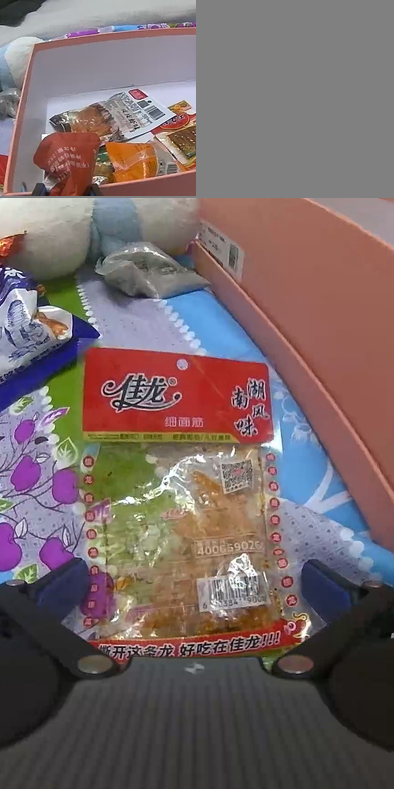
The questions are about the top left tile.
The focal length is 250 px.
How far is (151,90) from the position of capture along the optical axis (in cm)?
48.3

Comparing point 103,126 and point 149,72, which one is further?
point 149,72

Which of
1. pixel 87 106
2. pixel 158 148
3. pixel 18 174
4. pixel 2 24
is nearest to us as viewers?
pixel 18 174

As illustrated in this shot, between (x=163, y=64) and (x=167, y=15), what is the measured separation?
305 mm

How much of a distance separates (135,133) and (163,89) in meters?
0.135

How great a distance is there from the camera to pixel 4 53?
0.470 m

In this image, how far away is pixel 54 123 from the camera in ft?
1.361

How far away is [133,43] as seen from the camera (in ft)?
1.462

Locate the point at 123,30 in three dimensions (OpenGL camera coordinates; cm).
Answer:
(6.4, 16.7, -60.6)

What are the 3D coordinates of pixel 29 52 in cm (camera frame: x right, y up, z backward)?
(-12.5, 8.6, -45.3)

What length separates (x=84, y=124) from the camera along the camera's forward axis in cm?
40.0

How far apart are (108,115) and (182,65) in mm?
194

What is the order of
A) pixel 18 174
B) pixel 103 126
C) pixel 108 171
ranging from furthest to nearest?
pixel 103 126
pixel 108 171
pixel 18 174

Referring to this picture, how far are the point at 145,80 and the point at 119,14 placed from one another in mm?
271

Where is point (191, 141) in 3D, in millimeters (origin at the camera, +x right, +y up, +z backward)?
(143, -62, -363)

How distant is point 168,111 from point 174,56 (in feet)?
0.380

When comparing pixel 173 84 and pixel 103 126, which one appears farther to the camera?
pixel 173 84

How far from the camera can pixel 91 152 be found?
0.449ft

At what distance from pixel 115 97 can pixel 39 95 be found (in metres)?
0.138

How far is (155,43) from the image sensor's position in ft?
1.476

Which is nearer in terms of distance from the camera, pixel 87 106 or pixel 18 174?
pixel 18 174

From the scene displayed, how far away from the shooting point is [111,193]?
0.182 metres

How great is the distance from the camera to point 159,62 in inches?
18.58
